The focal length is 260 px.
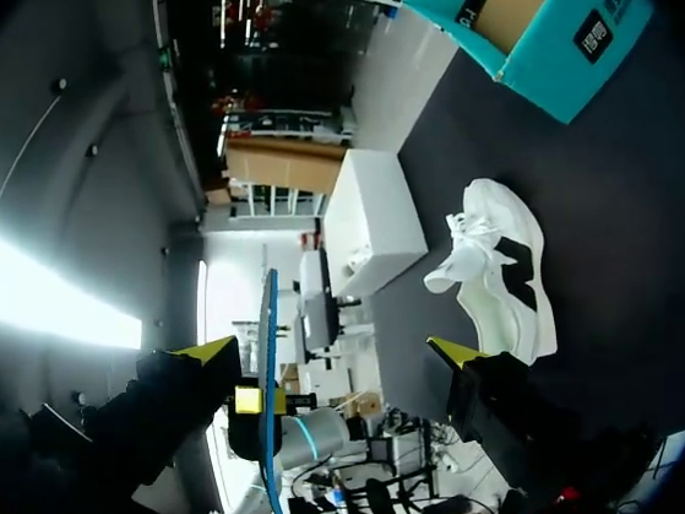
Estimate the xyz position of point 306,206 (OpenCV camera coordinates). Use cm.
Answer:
(-75.6, -107.1, 542.7)

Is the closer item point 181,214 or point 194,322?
point 194,322

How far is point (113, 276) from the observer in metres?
2.366

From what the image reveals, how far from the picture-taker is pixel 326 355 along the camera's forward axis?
3.507m

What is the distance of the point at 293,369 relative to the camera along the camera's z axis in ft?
13.317

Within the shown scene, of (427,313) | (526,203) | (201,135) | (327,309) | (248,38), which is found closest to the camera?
(526,203)

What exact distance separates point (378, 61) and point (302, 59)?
1668 mm

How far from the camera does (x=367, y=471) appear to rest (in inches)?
69.41

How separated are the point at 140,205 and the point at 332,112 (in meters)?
3.237

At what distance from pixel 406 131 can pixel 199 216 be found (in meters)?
4.538

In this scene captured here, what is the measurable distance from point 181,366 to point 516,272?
34.4 cm

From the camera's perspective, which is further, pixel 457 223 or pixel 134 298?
pixel 134 298

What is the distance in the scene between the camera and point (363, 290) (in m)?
0.816

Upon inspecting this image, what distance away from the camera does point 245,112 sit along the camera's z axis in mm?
2840

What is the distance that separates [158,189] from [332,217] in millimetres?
4141

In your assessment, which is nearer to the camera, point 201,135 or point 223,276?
point 201,135

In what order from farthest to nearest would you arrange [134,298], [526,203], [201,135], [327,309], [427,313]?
[201,135]
[134,298]
[327,309]
[427,313]
[526,203]

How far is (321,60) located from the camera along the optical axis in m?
3.271

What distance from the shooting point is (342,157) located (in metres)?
3.393

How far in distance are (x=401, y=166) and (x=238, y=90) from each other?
11.583 feet

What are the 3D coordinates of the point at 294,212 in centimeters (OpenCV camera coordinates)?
(-96.8, -89.5, 515.5)

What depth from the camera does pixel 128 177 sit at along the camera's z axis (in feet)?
8.299

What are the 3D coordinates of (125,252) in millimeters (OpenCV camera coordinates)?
(-3021, -45, 2691)
